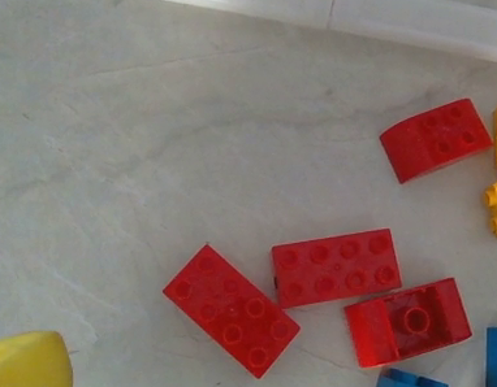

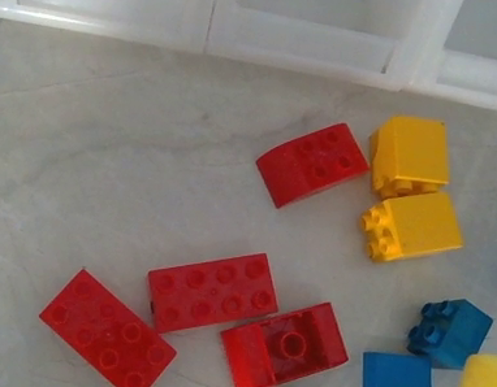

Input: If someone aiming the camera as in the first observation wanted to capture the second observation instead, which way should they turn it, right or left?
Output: right
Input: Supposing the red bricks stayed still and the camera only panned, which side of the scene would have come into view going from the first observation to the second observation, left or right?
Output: right
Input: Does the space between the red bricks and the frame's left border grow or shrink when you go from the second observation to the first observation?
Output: grow
